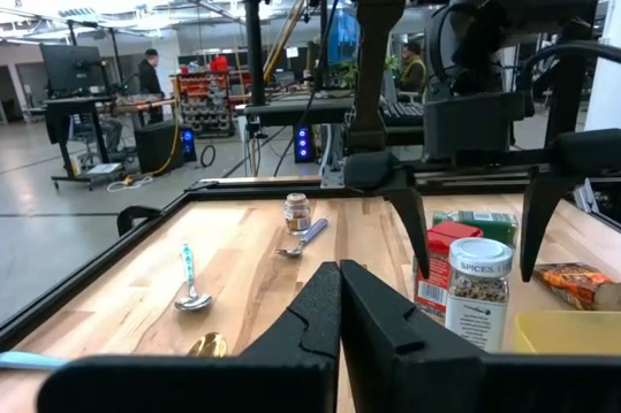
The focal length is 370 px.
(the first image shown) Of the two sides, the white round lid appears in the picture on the right.
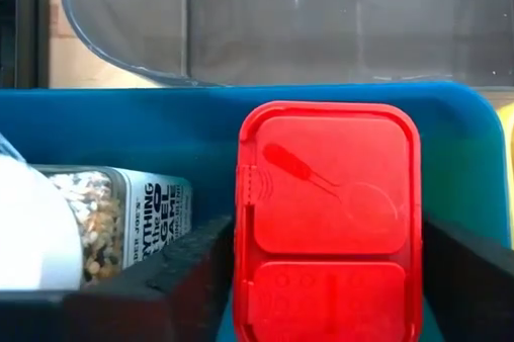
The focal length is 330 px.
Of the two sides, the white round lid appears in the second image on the left.
